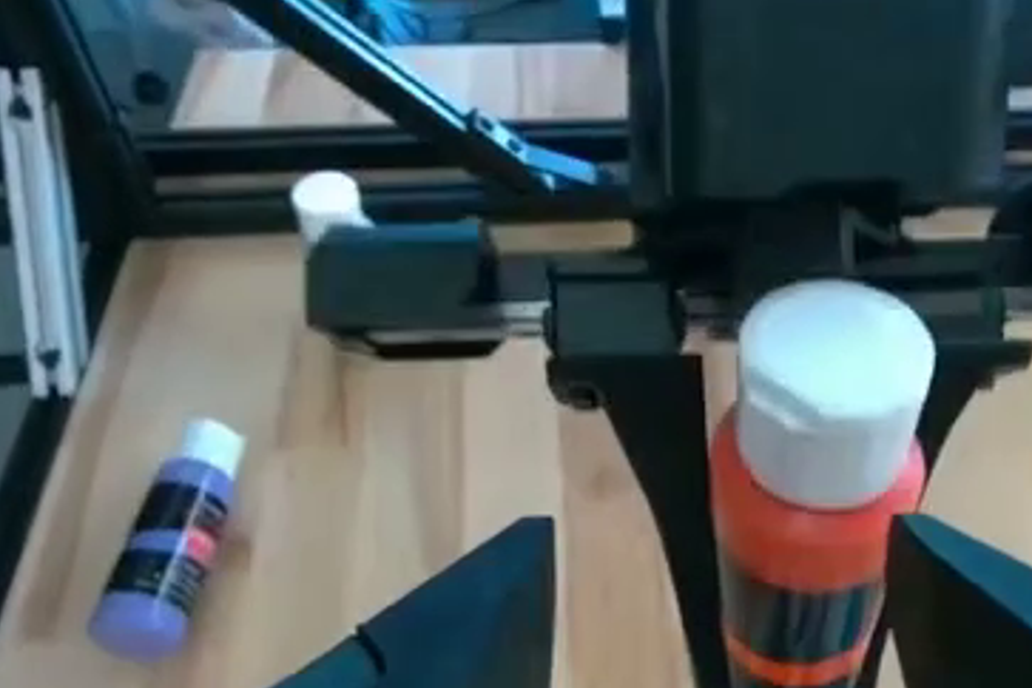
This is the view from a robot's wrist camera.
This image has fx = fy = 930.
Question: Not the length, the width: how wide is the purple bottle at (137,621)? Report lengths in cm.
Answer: roughly 3.1 cm

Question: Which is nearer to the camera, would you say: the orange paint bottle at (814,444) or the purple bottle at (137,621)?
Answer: It looks like the orange paint bottle is nearer.

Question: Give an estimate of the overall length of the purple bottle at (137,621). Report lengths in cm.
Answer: Somewhere around 10.2 cm.

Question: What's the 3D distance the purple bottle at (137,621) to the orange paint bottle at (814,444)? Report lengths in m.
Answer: Roughly 0.318 m in a straight line.

